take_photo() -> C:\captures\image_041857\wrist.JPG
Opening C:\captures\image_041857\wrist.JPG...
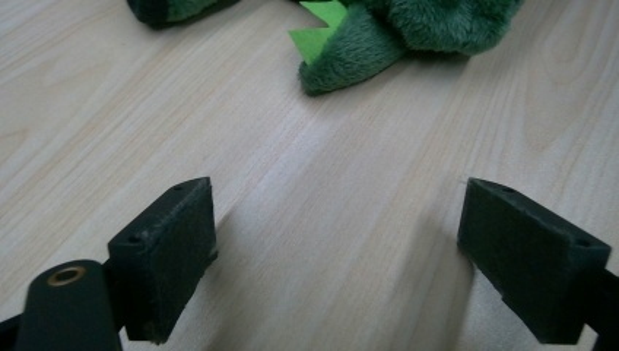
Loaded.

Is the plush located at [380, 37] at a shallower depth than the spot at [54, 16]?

Yes.

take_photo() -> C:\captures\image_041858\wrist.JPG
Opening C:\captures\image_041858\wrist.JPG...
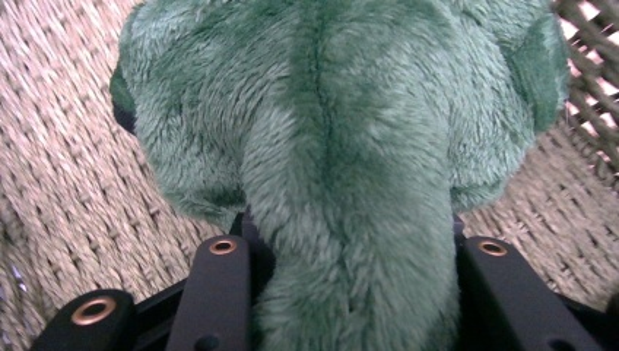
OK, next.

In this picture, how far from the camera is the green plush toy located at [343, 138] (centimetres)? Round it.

The green plush toy located at [343, 138] sits about 7 centimetres away.

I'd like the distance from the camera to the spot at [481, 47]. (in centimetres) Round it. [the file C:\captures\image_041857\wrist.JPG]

The camera is 12 centimetres from the spot at [481, 47].

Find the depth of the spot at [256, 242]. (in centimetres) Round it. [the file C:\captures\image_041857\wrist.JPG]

About 10 centimetres from the camera.

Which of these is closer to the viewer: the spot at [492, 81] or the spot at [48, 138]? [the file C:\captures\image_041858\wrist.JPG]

The spot at [492, 81].

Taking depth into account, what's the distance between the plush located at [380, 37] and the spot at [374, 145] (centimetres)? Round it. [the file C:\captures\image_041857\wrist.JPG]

Approximately 4 centimetres.

